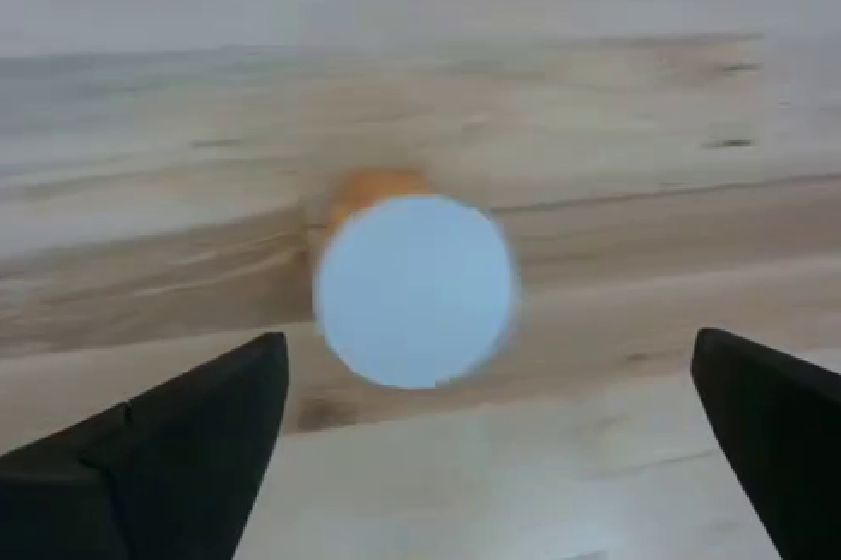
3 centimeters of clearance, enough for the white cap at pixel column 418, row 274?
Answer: no
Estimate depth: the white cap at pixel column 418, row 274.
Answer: 124 millimeters
